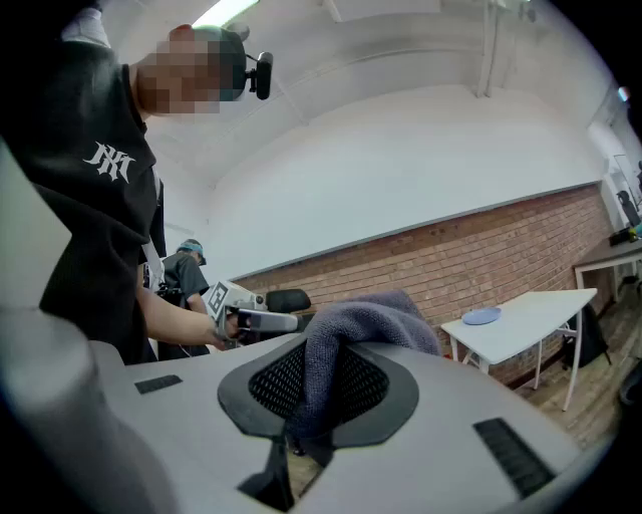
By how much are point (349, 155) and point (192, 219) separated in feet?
6.672

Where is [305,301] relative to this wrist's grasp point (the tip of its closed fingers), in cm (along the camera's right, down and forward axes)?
(-11.7, 25.4, 98.2)

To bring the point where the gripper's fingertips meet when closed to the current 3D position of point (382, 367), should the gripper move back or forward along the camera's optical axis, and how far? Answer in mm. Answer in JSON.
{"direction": "back", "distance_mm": 47}

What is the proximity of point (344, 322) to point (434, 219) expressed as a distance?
3.536 feet

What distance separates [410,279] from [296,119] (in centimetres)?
208.0

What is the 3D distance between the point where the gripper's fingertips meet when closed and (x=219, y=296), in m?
0.227

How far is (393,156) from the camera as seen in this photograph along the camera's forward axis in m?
0.999

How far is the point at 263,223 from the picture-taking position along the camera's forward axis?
4.504 ft

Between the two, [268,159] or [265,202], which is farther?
[268,159]

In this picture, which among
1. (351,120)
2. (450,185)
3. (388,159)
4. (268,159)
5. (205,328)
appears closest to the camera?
(205,328)

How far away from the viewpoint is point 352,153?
1.144 metres

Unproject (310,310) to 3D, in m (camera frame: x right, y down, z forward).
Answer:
(-0.096, 0.411, 1.191)

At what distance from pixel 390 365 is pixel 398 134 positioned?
1.608 m

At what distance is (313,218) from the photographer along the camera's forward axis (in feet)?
3.834

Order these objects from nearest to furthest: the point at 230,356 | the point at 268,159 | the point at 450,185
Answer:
the point at 230,356 → the point at 450,185 → the point at 268,159

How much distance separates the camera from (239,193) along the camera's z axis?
5.382 ft

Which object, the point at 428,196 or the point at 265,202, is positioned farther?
the point at 265,202

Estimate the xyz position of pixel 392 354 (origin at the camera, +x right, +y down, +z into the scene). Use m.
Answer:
(0.038, 0.051, 0.069)

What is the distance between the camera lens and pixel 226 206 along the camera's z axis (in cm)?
170.4

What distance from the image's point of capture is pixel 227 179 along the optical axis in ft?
6.090

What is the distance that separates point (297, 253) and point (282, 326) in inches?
38.38

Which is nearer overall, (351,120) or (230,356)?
(230,356)

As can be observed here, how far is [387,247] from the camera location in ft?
3.458

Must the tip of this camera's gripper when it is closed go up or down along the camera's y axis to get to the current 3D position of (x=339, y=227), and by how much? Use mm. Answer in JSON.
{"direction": "up", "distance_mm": 286}

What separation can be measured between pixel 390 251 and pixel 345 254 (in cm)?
33.7

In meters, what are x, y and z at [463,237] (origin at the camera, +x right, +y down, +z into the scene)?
(1.008, -0.160, 0.847)

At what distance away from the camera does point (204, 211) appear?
70.77 inches
